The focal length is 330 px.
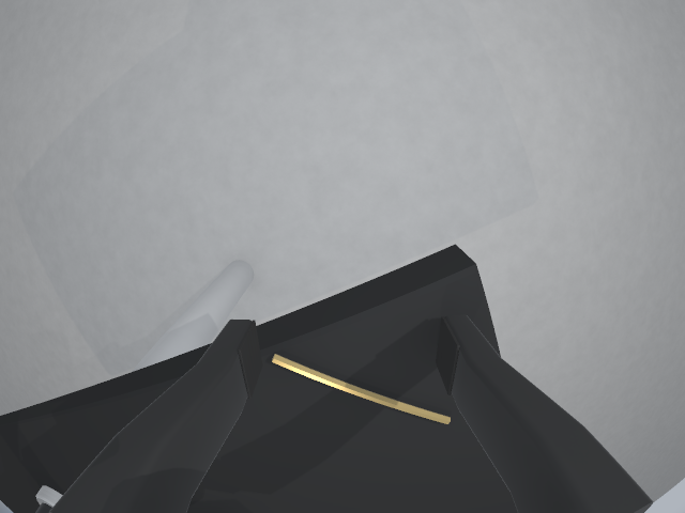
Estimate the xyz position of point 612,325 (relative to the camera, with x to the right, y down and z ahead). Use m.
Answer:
(1.155, 0.295, 1.062)

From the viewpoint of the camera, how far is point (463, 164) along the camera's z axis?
89.2cm

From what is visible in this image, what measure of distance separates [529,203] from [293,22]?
89.4 centimetres

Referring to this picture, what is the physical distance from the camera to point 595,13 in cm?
69.0

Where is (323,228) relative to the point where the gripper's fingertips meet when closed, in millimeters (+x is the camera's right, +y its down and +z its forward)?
(-57, -114, 843)

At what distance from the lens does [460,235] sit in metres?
0.959

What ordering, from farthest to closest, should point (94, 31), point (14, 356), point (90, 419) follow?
point (14, 356)
point (94, 31)
point (90, 419)

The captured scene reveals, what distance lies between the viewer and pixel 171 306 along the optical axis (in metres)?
1.055

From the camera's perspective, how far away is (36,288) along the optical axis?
1060mm

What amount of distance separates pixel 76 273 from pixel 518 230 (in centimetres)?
163.6

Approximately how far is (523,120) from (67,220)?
5.359 feet

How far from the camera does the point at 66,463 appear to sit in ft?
0.576

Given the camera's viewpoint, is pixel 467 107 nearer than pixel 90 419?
No

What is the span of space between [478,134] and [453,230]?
0.300 meters

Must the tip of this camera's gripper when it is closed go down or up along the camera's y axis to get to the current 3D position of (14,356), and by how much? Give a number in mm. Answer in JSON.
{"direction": "down", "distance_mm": 570}

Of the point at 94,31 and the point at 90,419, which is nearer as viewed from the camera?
the point at 90,419

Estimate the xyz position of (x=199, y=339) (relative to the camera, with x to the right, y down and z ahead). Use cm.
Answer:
(-28.8, 16.7, 61.0)

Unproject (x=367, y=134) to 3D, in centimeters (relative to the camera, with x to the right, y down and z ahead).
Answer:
(7.0, -34.0, 87.4)

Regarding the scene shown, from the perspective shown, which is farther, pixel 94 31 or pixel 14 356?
pixel 14 356

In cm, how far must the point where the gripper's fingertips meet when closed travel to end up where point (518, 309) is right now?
111.6

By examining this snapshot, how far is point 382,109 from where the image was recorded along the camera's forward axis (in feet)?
2.791

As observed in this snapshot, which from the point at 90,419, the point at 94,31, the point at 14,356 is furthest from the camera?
the point at 14,356

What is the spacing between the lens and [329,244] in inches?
38.40

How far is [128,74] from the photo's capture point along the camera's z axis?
804 millimetres

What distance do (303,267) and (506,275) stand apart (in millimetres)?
660

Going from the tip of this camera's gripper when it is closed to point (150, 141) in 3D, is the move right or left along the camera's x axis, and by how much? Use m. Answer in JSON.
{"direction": "left", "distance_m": 0.608}

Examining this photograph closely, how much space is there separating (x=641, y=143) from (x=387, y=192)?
102.5 cm
